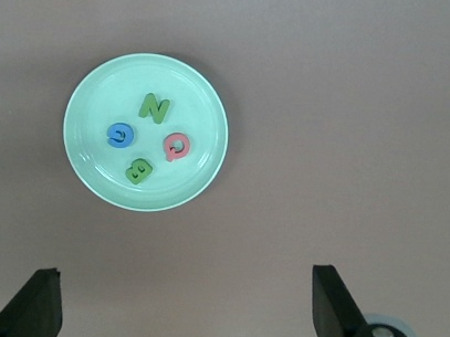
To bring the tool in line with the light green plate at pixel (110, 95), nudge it left.
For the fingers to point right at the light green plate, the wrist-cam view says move up.
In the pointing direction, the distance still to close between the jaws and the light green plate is 14.6 inches.
